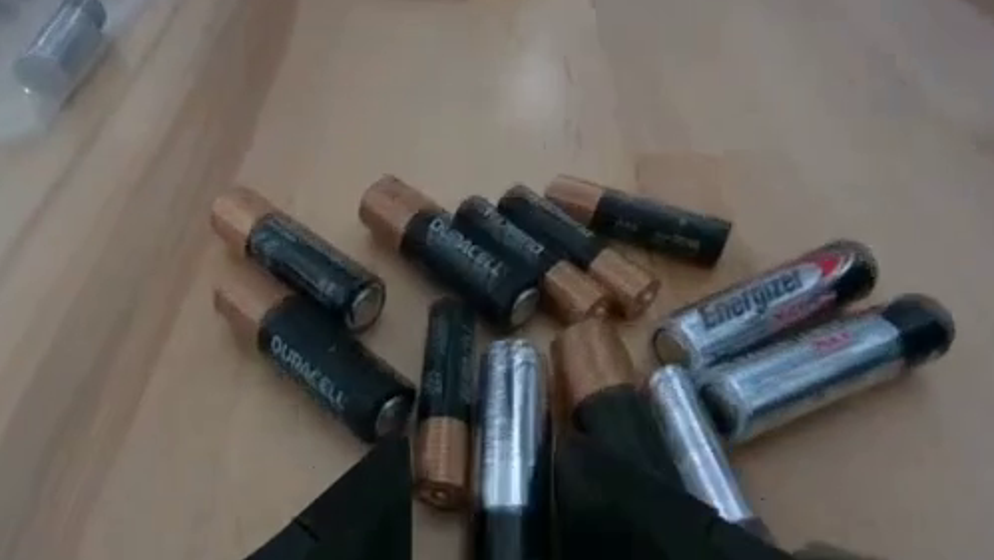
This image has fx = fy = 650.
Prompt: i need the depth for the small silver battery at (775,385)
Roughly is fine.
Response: That's 4 inches.

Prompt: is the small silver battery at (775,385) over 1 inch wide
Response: no

